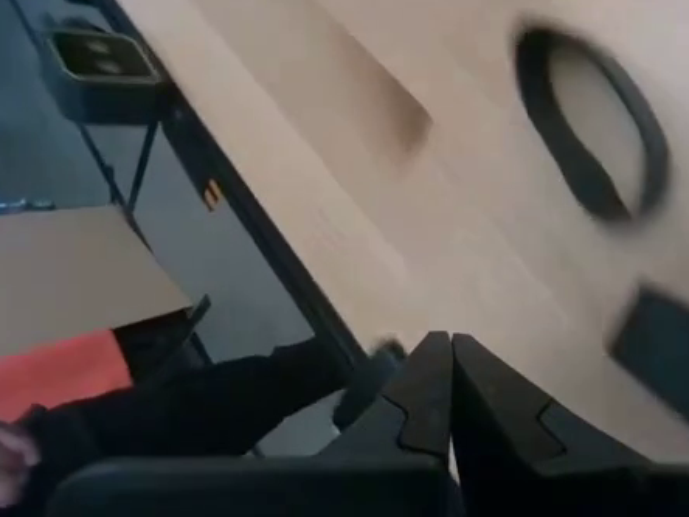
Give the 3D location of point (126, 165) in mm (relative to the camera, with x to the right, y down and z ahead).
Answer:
(-1031, -444, 2544)

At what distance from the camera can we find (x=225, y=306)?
2.012 m

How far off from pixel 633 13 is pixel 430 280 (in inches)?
3.94

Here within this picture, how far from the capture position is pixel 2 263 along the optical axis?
211.8 centimetres

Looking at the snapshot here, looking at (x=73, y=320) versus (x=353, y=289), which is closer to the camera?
(x=353, y=289)

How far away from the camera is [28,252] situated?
221.0 centimetres

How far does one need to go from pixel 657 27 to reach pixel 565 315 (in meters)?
0.079

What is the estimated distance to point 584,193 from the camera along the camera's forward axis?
0.437 feet

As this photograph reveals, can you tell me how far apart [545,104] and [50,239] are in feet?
8.330

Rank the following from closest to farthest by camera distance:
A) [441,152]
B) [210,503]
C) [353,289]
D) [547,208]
[210,503] → [547,208] → [441,152] → [353,289]

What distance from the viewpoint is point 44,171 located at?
3.110m

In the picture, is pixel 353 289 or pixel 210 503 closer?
pixel 210 503

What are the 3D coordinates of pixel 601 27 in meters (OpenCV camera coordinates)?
(0.067, -0.060, 0.124)

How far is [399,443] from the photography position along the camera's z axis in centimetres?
6.0

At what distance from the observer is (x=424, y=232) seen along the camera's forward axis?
0.578ft

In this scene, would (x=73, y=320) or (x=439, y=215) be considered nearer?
(x=439, y=215)

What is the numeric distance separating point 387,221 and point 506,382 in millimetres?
117

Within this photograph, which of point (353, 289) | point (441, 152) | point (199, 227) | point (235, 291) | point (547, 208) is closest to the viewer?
point (547, 208)

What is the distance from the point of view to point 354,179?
19.8cm

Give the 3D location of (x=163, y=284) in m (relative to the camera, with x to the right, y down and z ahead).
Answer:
(-0.777, 0.117, 2.293)

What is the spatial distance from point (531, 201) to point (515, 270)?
22mm

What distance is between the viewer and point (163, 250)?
2.348m

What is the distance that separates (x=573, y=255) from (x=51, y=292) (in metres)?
2.258
